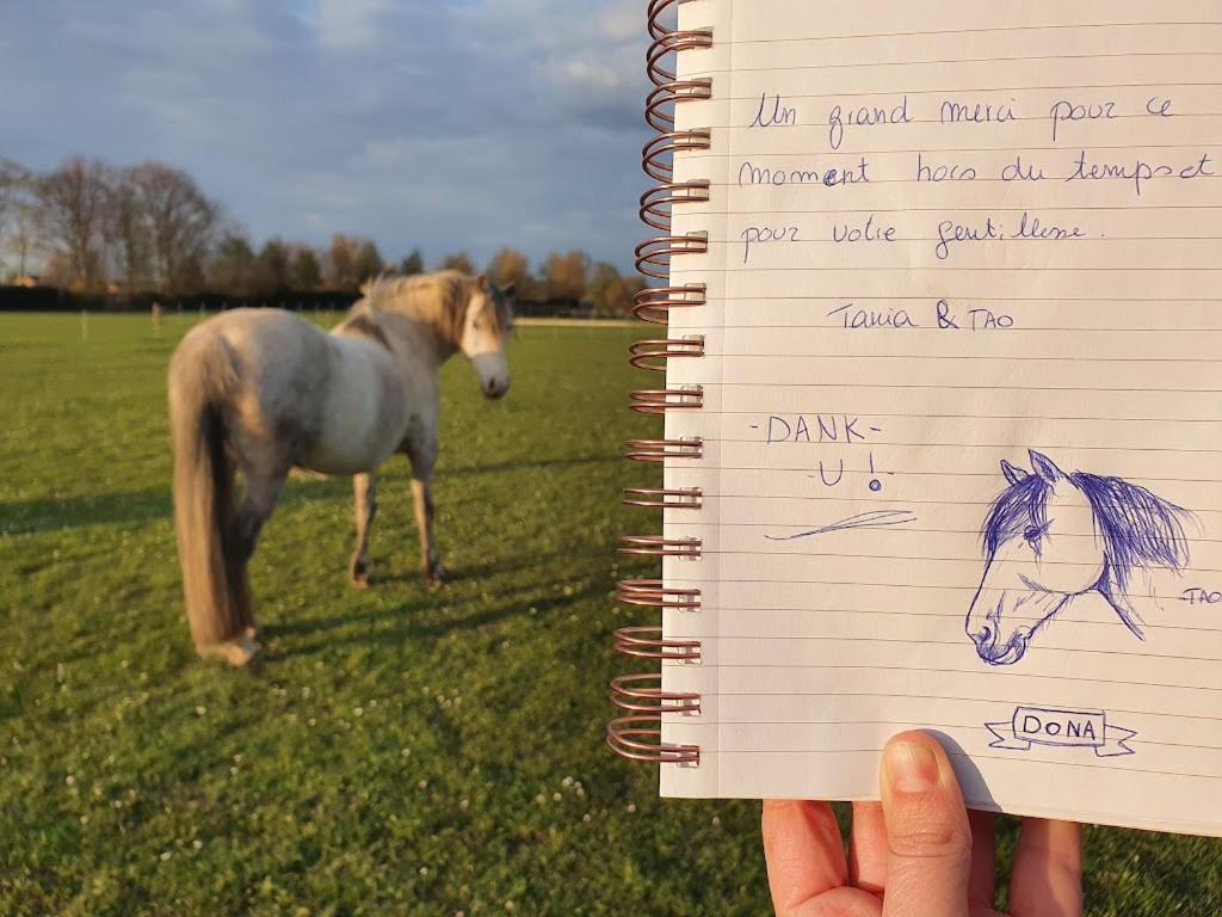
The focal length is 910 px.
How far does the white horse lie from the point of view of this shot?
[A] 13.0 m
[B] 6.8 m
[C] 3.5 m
[C] 3.5 m
